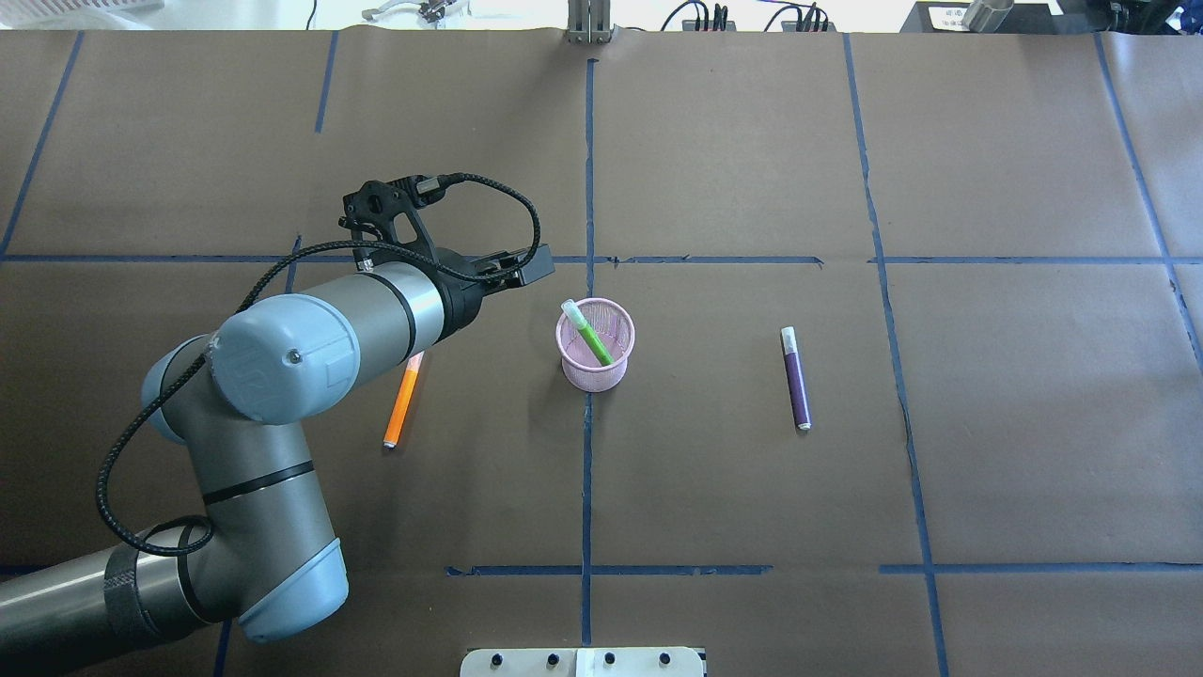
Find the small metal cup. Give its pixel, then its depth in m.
(985, 16), 1.074 m
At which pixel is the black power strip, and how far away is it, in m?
(701, 22), 1.135 m
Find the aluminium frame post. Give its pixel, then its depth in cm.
(588, 21), 99.2 cm
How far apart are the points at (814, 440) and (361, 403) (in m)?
0.567
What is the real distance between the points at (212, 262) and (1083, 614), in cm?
116.2
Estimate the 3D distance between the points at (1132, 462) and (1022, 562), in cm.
20.1
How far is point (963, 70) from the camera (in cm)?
102.2
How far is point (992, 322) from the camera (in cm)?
86.7
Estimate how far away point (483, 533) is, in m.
0.768
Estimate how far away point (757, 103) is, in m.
0.990
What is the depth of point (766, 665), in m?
0.723
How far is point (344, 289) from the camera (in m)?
0.443
